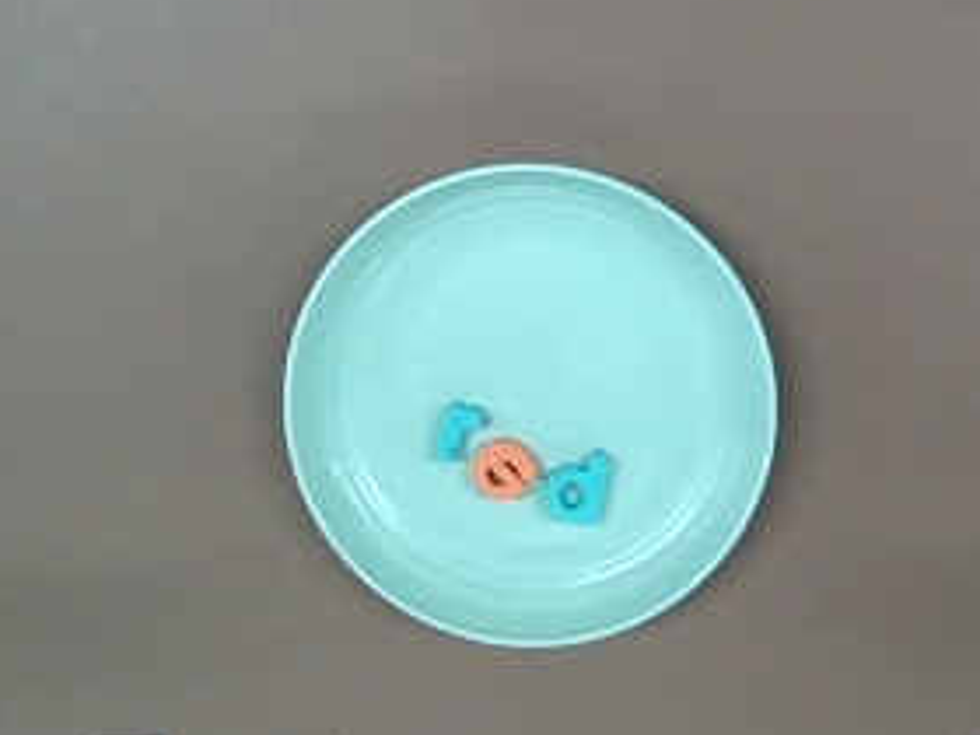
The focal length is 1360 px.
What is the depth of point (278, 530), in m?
0.581
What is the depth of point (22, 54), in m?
0.558
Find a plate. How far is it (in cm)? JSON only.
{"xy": [533, 383], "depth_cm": 56.4}
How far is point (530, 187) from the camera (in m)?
0.546
